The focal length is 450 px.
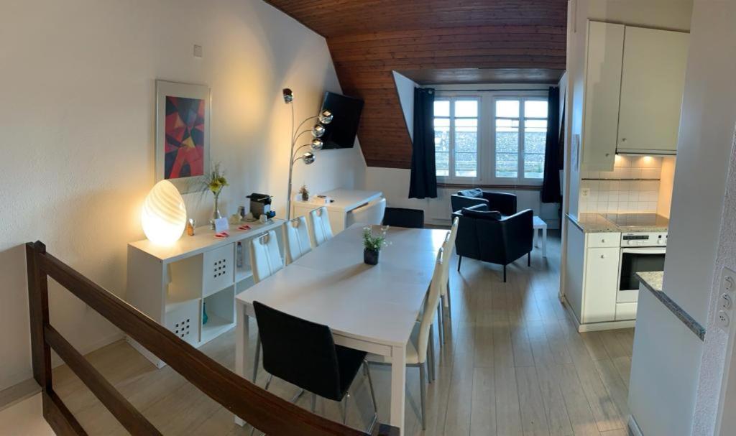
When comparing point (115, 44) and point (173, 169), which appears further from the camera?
point (173, 169)

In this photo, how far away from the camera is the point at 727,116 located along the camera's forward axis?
1.65m

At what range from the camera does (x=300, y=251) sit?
3510mm

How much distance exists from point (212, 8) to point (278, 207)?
2.22 metres

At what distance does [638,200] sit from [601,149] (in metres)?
0.82

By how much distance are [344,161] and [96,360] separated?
454cm

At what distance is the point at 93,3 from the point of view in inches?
115

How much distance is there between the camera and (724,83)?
1.66 meters

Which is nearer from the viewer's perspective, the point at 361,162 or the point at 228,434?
the point at 228,434

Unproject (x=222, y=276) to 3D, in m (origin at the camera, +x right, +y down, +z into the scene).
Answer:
(-1.17, 0.48, 3.62)

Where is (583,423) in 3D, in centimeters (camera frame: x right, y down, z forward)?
(123, 118, 258)

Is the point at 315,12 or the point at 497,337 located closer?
the point at 497,337

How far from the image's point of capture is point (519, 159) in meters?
7.50

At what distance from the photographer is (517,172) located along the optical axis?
7.53m

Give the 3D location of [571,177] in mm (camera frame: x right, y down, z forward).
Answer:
(1889, -374, 4180)

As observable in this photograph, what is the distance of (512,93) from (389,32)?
111 inches

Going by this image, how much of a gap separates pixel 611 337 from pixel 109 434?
3592 mm

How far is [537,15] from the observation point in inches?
181

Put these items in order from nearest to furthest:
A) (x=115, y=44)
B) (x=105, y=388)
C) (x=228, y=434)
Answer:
(x=105, y=388), (x=228, y=434), (x=115, y=44)

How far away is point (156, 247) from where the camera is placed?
3252 millimetres

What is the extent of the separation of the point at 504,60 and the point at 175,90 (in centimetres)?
393

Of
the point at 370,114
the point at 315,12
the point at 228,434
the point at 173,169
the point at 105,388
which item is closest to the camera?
the point at 105,388

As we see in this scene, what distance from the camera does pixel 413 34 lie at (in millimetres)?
5391
